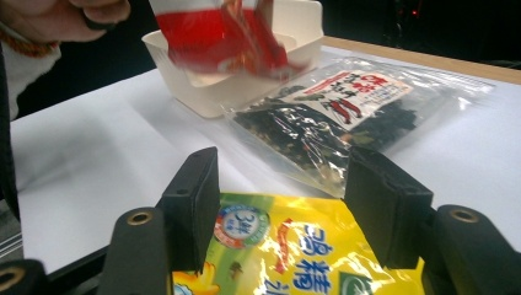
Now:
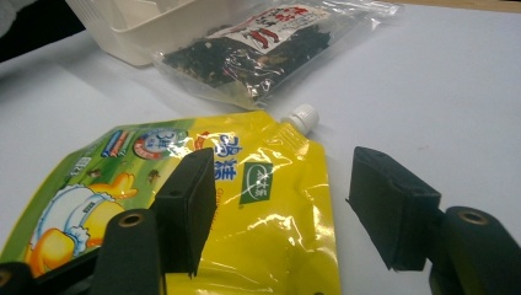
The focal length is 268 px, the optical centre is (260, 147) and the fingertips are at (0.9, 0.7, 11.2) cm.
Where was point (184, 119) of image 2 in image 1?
[261, 195]
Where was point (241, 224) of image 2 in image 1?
out of view
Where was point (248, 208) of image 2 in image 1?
out of view
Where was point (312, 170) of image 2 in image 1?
out of view
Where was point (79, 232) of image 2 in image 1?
out of view
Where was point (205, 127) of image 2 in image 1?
[286, 210]
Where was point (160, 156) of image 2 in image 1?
[242, 244]
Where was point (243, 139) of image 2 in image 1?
[331, 235]
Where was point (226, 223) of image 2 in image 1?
out of view
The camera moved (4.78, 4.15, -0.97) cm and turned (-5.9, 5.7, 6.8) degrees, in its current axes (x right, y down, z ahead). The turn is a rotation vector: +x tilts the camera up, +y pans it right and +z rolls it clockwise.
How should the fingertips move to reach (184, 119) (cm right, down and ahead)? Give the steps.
Match in image 1: (261, 195)
Lens distortion: small
Corrected for the turn = (261, 195) rotated by (5.9, -5.7, -6.8) degrees = (238, 168)
Parallax in x = 238 - 184 = 54 px
Pixels from centre = 238 - 260 = -22 px
Depth = (focal length * move right - pixels from centre * move ahead) / parallax = (268 * 4.78 - (-22) * (-0.97)) / 54 = (1281.04 - 21.34) / 54 = 1259.7 / 54 = 23.3 cm
Right of the camera = (x - centre x) * depth / focal length = (184 - 260) * 23.3 / 268 = -6.6 cm
Down from the camera = (y - centre y) * depth / focal length = (119 - 147) * 23.3 / 268 = -2.4 cm
Offset = (right, down, depth) - fingertips = (-6.6, -2.4, 23.3) - (0.9, 0.7, 11.2) = (-7.5, -3.1, 12.1) cm
Between the fingers? no
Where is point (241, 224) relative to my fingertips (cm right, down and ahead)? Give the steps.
Match in image 1: out of view, so can't triangulate
Estimated depth ~ 14.6 cm
Right of the camera = (x - centre x) * depth / focal length = (241 - 260) * 14.6 / 268 = -1.0 cm
Down from the camera = (y - centre y) * depth / focal length = (224 - 147) * 14.6 / 268 = 4.2 cm
Offset = (right, down, depth) - fingertips = (-1.0, 4.2, 14.6) - (0.9, 0.7, 11.2) = (-1.9, 3.5, 3.4) cm
Between the fingers? no
